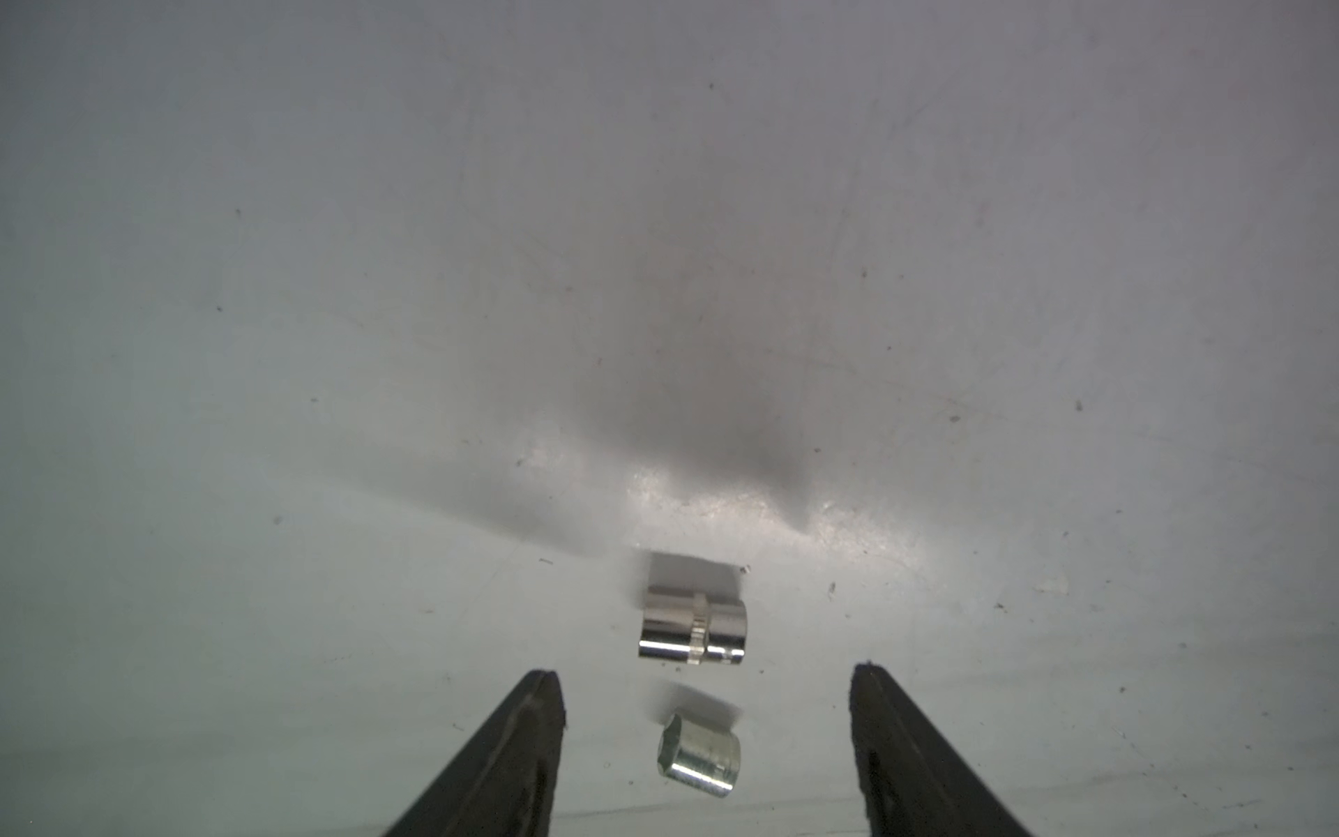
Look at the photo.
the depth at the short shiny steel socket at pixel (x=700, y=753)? 5.3 inches.
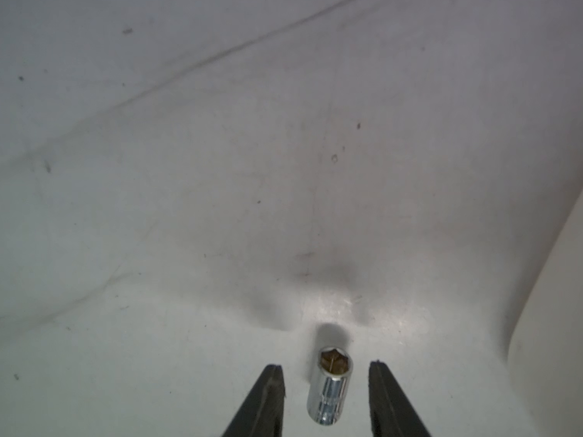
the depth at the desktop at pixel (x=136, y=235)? 3.7 inches.
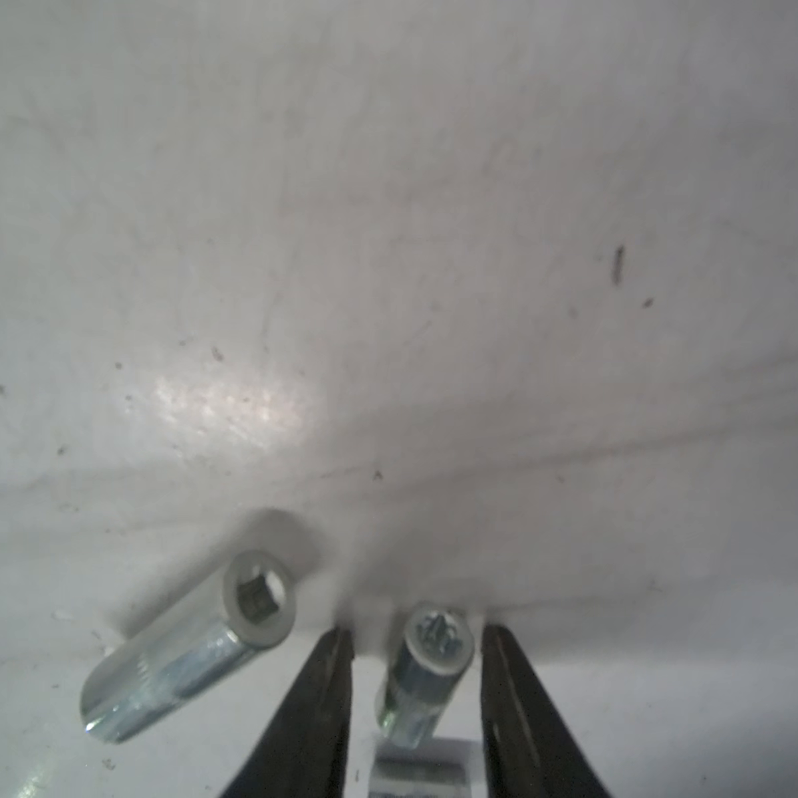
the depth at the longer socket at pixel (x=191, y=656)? 3.1 inches.
